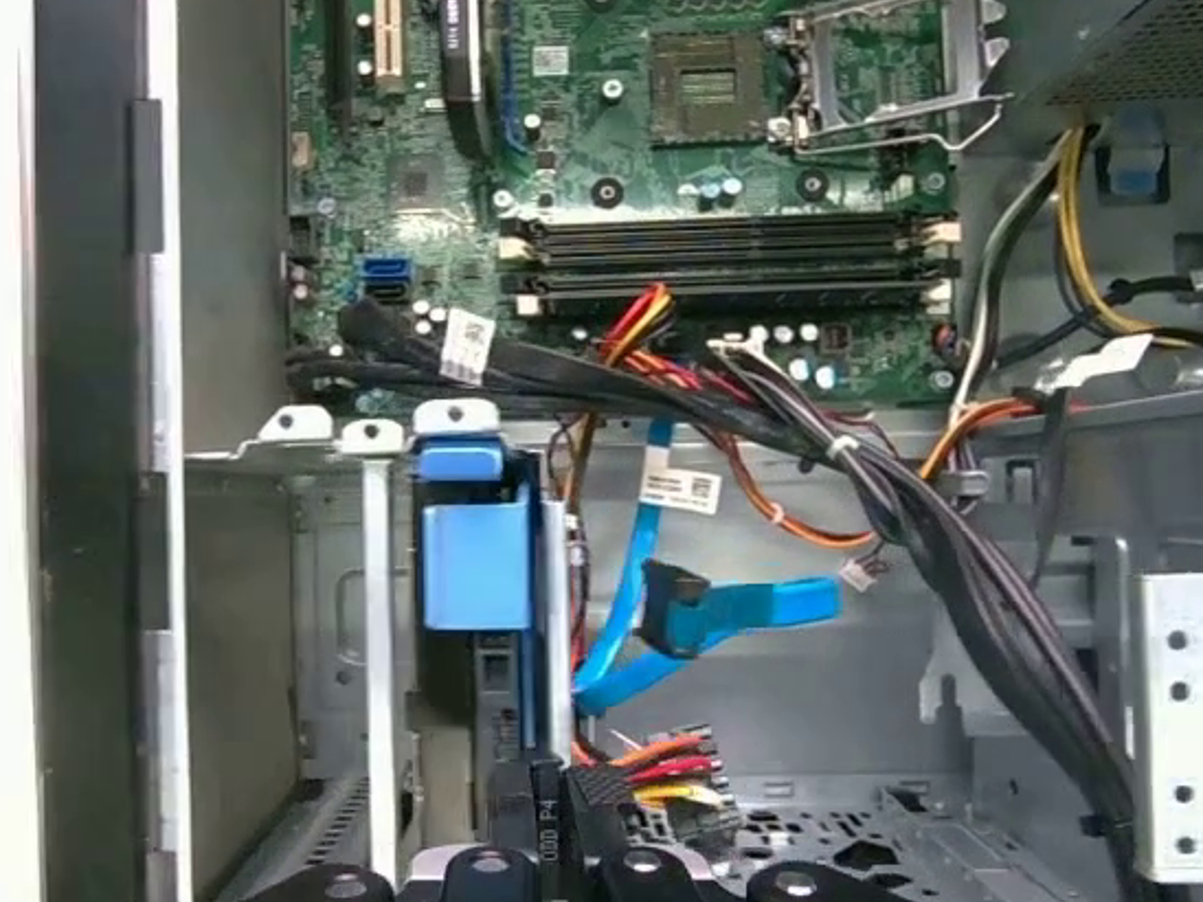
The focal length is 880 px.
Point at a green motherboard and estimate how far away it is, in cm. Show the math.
Position in the image: (615, 163)
Opposite edges: (290, 168), (949, 168)
Apparent size = 949 - 290 = 659 px
True size: about 24.2 cm
Distance = focal length * true size / apparent size = 880 * 24.2 / 659 = 32.3 cm
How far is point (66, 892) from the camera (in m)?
0.17
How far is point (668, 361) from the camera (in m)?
0.28
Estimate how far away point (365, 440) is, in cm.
18.2
